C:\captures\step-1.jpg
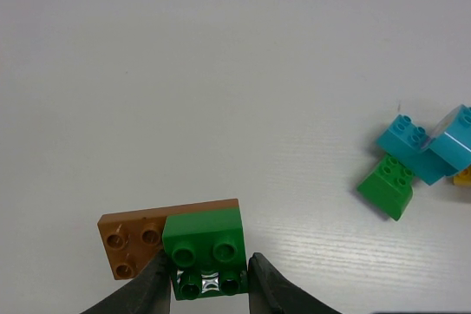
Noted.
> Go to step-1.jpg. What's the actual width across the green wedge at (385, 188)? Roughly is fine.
approx. 44 millimetres
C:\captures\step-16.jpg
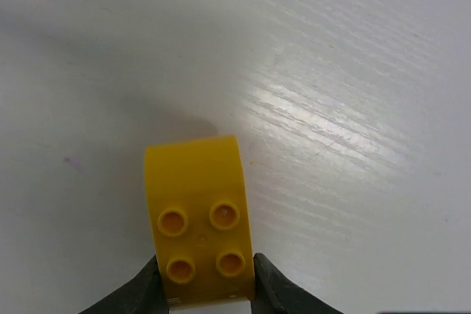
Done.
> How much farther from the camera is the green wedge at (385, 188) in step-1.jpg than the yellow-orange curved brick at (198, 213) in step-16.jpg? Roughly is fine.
188 millimetres
